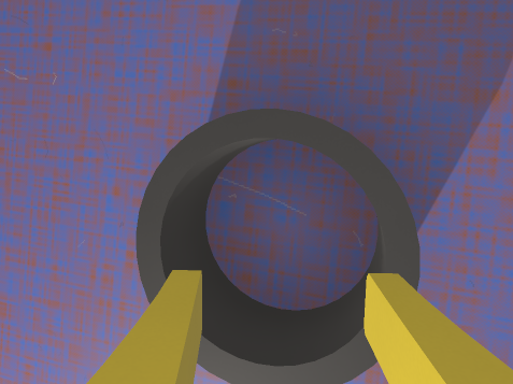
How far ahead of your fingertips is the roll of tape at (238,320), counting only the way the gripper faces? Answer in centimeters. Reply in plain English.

Approx. 6.4 cm.

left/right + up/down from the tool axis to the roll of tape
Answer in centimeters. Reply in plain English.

1.1 cm left and 4.3 cm down.

